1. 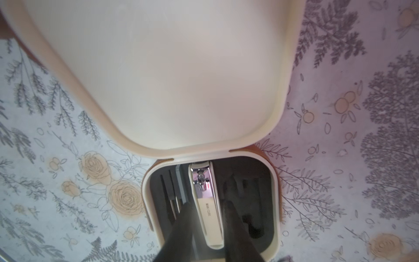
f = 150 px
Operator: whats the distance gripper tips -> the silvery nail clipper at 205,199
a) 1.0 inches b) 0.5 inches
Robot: a
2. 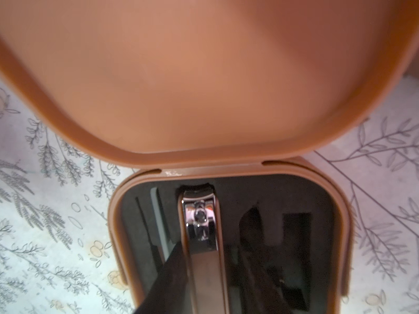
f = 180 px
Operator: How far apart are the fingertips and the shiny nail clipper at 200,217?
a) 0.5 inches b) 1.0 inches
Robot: b
